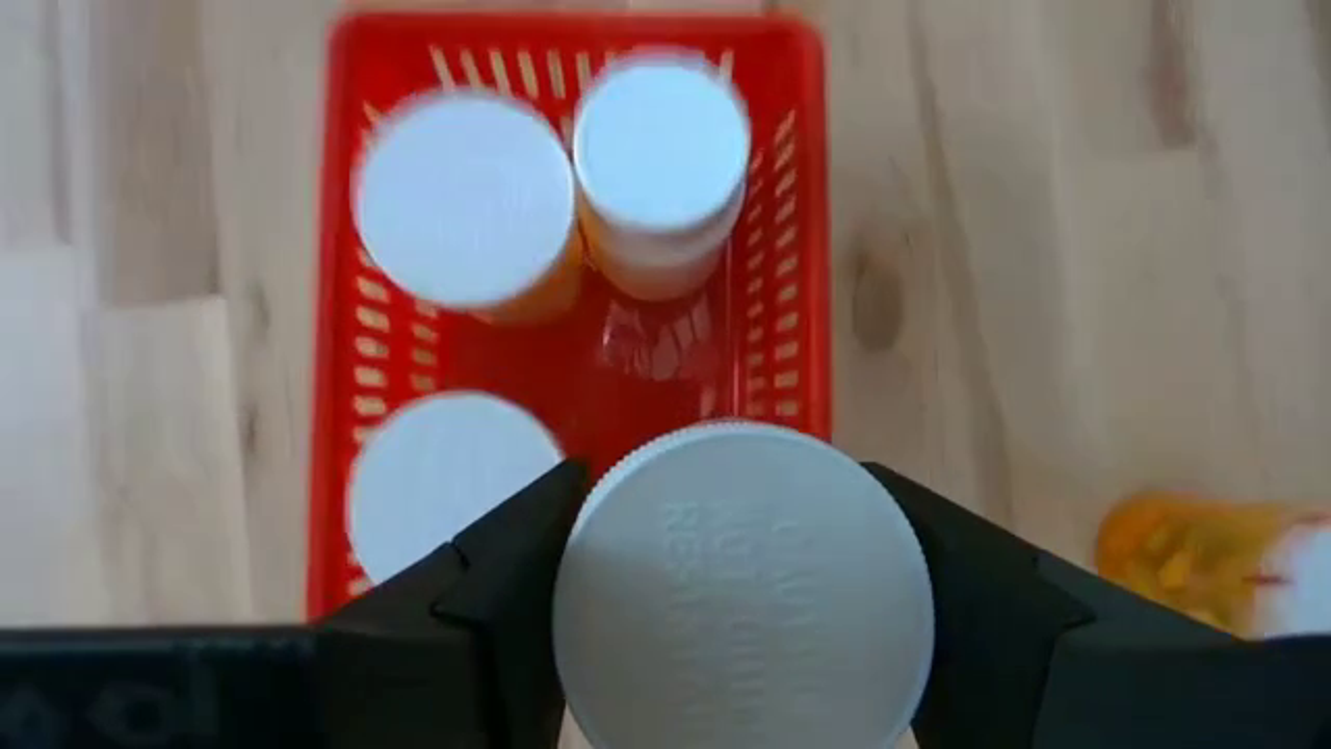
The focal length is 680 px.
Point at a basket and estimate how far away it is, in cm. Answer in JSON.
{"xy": [645, 350], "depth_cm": 20.2}
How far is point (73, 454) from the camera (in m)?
0.199
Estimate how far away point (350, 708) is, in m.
0.039
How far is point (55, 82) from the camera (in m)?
0.206
